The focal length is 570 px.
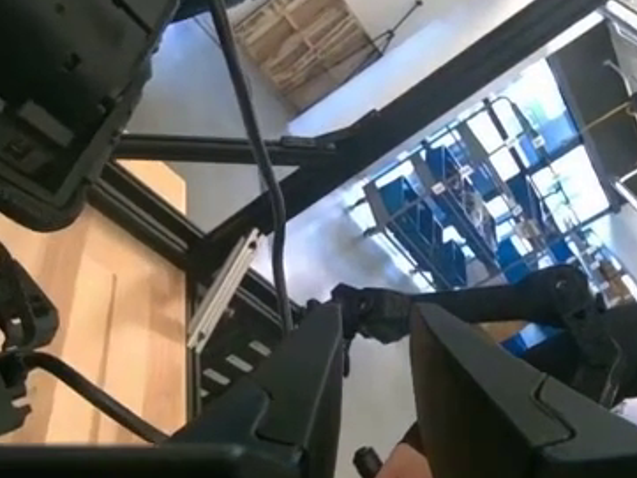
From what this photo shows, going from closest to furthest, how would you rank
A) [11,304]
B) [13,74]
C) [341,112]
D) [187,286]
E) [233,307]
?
1. [13,74]
2. [11,304]
3. [187,286]
4. [233,307]
5. [341,112]

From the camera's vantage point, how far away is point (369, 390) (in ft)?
11.334

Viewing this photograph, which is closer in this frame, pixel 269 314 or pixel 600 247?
pixel 269 314

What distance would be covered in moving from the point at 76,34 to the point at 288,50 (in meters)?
5.199

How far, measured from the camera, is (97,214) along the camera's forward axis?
2.020ft

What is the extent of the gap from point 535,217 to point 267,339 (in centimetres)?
495.1

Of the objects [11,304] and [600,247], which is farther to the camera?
[600,247]

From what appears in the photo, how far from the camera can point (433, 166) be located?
5.297 meters

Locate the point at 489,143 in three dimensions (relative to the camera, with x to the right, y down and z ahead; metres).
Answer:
(1.581, -0.880, 5.227)

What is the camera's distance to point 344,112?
4937 mm

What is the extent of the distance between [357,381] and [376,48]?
3051 millimetres

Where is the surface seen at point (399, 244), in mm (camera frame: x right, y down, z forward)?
(759, 49, 5332)

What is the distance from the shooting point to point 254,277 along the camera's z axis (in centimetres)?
79.4

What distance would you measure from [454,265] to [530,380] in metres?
5.398

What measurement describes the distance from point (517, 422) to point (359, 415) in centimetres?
322.6

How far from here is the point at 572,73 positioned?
5.054 metres

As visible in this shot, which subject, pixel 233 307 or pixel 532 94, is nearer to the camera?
pixel 233 307

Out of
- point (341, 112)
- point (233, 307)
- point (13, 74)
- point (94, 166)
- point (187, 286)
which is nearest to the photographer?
point (13, 74)

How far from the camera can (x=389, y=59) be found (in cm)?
491.0

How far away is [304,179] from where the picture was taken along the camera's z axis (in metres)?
0.640

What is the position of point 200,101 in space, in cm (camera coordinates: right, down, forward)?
(-73.4, -85.7, 356.1)

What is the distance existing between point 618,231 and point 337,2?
10.579ft

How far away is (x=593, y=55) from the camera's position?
500.6 cm
